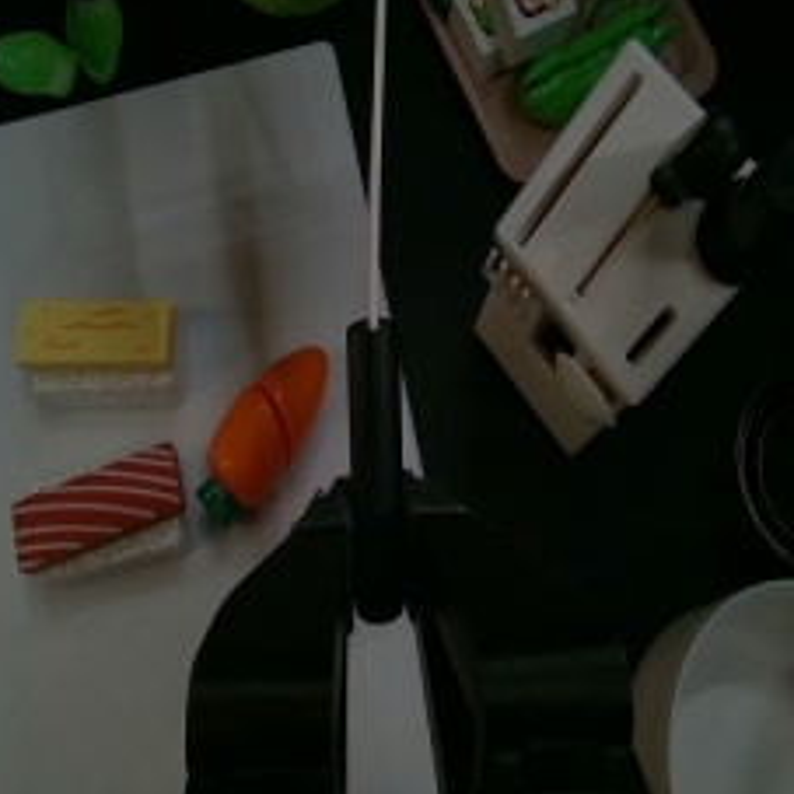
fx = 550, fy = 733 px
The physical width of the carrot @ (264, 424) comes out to 3.6 centimetres.
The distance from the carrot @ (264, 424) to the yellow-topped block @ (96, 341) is 9.6 centimetres.
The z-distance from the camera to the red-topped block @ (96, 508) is 26.4 centimetres.
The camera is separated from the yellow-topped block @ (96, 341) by 28.4 centimetres.
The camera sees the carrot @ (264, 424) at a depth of 27.1 centimetres.
